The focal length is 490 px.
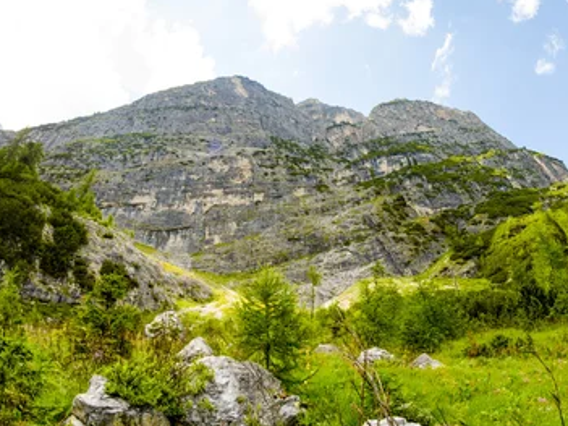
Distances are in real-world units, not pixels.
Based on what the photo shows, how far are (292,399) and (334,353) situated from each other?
7.58 metres

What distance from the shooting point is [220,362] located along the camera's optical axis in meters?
7.01

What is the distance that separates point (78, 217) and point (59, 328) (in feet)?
85.9

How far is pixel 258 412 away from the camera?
21.3ft

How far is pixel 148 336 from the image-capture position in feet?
36.2

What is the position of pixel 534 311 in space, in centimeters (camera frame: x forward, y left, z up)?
(1702, -876, -342)

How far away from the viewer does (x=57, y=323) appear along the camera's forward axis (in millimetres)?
14715

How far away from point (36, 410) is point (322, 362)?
738cm

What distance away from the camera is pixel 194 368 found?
6.73 meters

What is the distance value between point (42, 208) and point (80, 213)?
6950mm

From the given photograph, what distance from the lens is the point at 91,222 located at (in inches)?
1507

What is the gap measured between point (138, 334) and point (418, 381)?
581cm

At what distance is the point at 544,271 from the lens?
17053 millimetres

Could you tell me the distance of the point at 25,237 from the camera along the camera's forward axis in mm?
30435

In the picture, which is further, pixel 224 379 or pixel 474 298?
pixel 474 298

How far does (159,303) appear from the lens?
37.9m

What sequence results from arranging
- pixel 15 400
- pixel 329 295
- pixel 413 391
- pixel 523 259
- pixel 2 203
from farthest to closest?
pixel 329 295
pixel 2 203
pixel 523 259
pixel 413 391
pixel 15 400

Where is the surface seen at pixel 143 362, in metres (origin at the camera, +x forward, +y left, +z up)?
(6.54, 1.85, -1.94)

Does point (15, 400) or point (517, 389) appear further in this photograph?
point (517, 389)

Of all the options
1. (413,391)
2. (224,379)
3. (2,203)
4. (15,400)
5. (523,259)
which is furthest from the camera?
(2,203)

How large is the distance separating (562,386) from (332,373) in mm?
4161

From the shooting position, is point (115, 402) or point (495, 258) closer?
point (115, 402)

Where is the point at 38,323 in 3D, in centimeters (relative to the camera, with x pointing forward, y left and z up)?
(1285, 634, -282)
